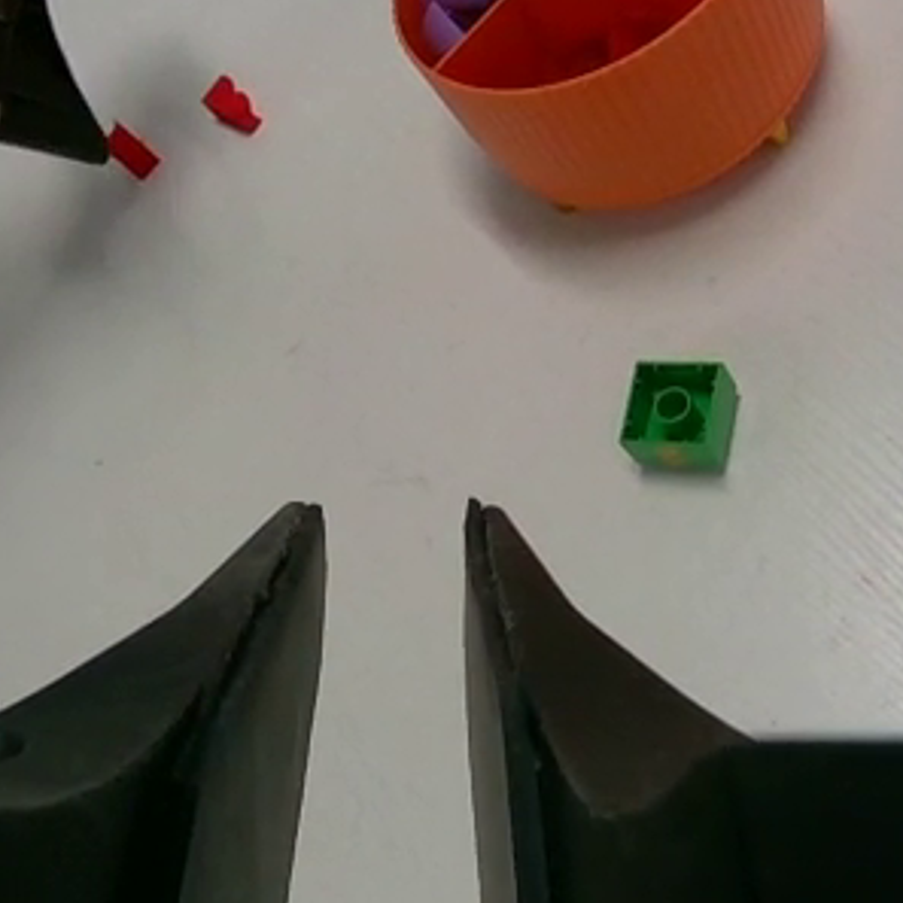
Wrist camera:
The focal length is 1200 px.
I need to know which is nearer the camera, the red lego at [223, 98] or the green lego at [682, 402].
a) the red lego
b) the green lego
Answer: b)
